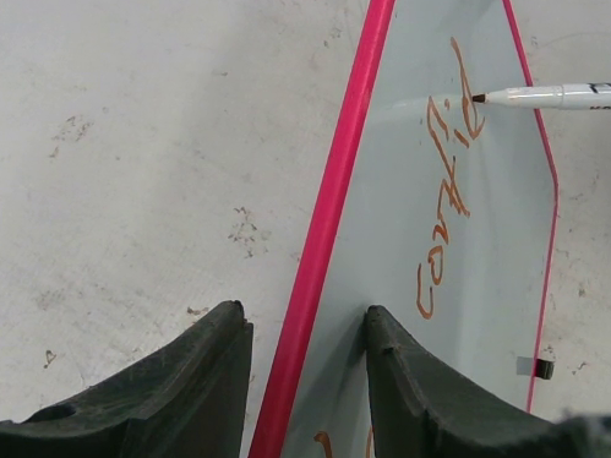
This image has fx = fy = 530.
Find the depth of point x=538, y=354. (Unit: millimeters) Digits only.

370

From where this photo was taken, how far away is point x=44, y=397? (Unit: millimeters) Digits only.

335

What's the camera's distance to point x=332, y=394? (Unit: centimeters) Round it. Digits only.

13

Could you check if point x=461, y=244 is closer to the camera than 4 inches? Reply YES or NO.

NO

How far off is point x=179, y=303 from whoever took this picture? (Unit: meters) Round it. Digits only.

0.36

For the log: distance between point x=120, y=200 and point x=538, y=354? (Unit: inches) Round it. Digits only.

12

